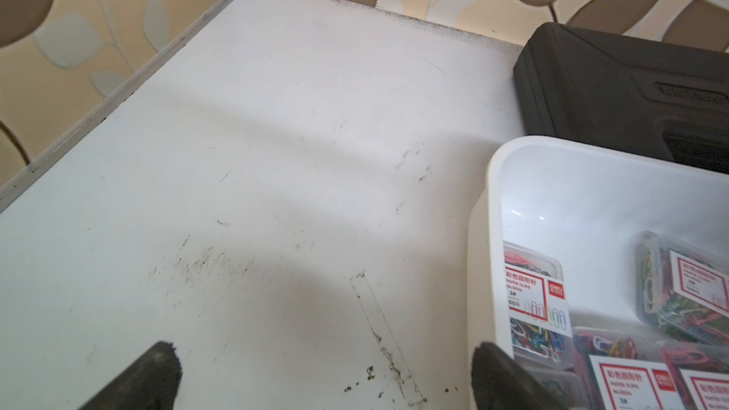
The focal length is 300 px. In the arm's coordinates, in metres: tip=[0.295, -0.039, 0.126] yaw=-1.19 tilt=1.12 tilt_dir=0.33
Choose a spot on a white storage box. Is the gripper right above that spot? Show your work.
White storage box: pixel (573, 200)
Spot straight below the gripper: (306, 394)
Offset right in the picture ~ 0.205 m
Offset up in the picture ~ 0.120 m
Picture right, in the arm's axes = (cos(yaw), sin(yaw)) = (cos(-1.19), sin(-1.19)) = (0.372, -0.928)
Picture up, in the arm's axes = (-sin(yaw), cos(yaw)) = (0.928, 0.372)
Move = offset right * picture right + offset up * picture up = 0.205 * (0.372, -0.928) + 0.120 * (0.928, 0.372) = (0.188, -0.146) m
Goal = tip + move = (0.295, -0.039) + (0.188, -0.146) = (0.483, -0.185) m
Distance to move = sqrt(0.188**2 + (-0.146)**2) = 0.238 m
Lined up (within 0.02 m)? 0.238 >= 0.02, so no
